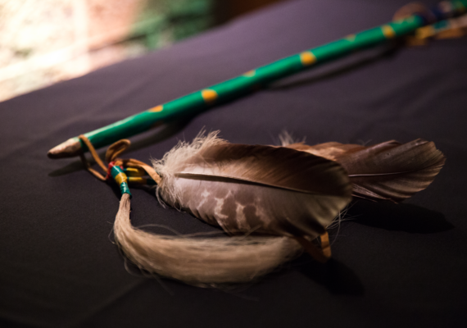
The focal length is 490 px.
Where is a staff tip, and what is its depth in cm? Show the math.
Location: (65, 149)
Edge pixels: (47, 155), (80, 144)
Span in the image = sqrt((80 - 47)**2 + (155 - 144)**2) = 35 px
True span ~ 2.6 cm
Depth = focal length * true span / span in the image = 490 * 2.6 / 35 = 36.4 cm
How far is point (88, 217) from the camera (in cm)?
32.0
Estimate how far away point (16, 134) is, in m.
0.416
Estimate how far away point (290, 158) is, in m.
0.288
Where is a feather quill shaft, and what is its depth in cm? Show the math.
Location: (255, 187)
Edge pixels: (155, 169), (350, 198)
Span in the image = sqrt((350 - 155)**2 + (198 - 169)**2) = 197 px
True span ~ 11.6 cm
Depth = focal length * true span / span in the image = 490 * 11.6 / 197 = 28.9 cm
